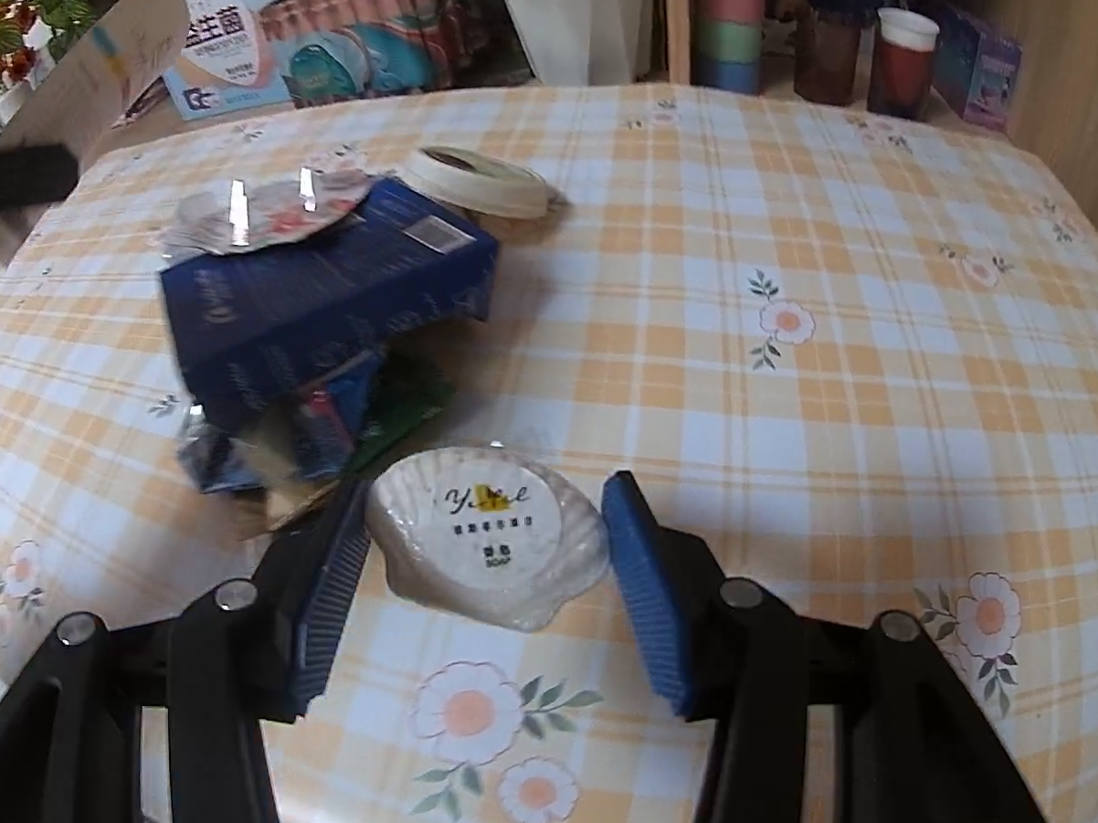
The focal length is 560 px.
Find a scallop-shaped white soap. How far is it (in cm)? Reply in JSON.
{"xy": [490, 536], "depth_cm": 10.8}
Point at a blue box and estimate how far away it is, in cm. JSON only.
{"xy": [261, 321], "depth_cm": 21.5}
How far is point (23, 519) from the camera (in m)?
0.247
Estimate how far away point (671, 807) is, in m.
0.132
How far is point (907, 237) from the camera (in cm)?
28.5
